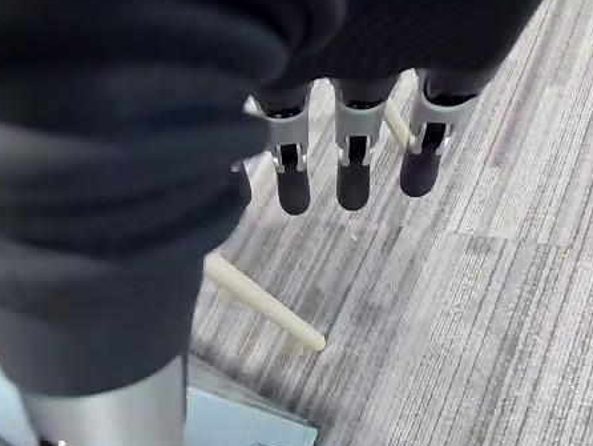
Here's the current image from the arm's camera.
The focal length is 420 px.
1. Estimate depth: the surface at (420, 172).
About 16 centimetres
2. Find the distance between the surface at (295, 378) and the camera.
About 53 centimetres
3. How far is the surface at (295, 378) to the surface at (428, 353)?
About 17 centimetres
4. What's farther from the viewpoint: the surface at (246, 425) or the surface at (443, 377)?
The surface at (443, 377)
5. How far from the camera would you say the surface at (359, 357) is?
About 50 centimetres
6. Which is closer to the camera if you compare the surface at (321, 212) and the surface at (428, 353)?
The surface at (428, 353)
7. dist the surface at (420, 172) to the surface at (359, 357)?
About 38 centimetres
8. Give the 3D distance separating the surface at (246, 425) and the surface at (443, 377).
About 21 centimetres
